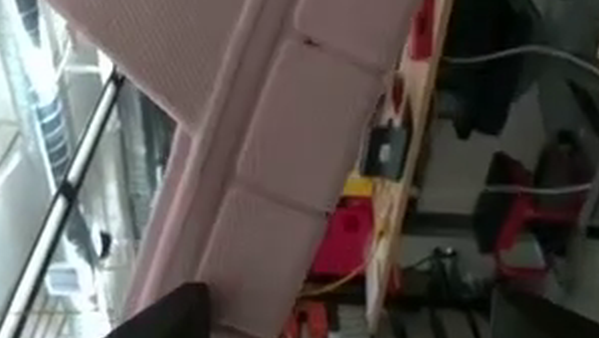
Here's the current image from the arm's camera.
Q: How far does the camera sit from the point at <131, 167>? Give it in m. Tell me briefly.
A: The point at <131, 167> sits about 5.12 m away.
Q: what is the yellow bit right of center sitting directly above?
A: a bright red object
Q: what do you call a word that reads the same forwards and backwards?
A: a palindrome
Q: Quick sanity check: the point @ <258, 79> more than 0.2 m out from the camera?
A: no
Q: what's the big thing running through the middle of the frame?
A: It's a large pinkish panel-like object with a textured surface and seams dividing it into sections.
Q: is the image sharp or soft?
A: It's soft and a bit blurry, with little fine detail.
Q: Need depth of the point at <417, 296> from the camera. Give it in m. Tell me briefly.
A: About 3.20 m from the camera.
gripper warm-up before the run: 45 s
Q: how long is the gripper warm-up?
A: 45 s
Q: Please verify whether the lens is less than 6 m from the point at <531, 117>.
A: yes
